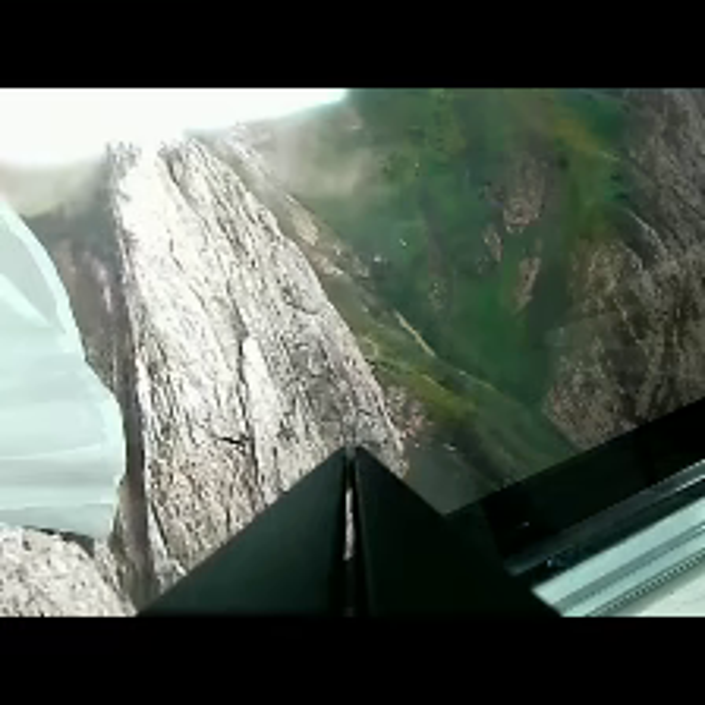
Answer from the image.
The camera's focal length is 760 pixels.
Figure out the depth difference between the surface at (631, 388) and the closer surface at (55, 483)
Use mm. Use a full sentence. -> The front-to-back separation from the surface at (55, 483) back to the surface at (631, 388) is 137 mm.
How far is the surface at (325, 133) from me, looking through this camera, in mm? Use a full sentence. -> The camera is separated from the surface at (325, 133) by 435 mm.
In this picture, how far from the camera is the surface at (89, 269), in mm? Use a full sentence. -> The scene depth at the surface at (89, 269) is 381 mm.
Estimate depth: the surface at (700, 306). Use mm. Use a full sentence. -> The surface at (700, 306) lies at roughly 535 mm from the camera.
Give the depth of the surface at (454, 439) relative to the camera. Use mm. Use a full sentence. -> From the lens, the surface at (454, 439) is about 457 mm away.
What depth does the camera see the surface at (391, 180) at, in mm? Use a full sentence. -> Relative to the camera, the surface at (391, 180) sits at a depth of 450 mm.
